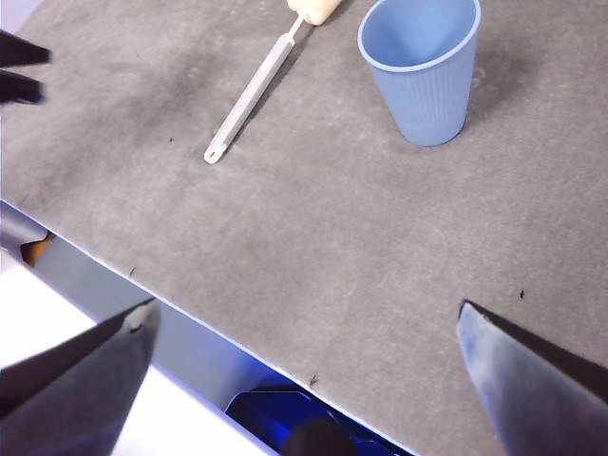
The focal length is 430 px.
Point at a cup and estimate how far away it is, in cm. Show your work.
Position in the image: (424, 77)
Endpoints: (371, 73), (473, 73)
Span in pixels = 473 - 371 = 102 px
Real span ≈ 7.4 cm
Distance = focal length * real span / span in pixels = 430 * 7.4 / 102 = 31.2 cm
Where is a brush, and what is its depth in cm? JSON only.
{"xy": [252, 94], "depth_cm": 46.5}
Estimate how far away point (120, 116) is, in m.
0.538
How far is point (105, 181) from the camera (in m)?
0.495
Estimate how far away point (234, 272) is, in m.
0.385
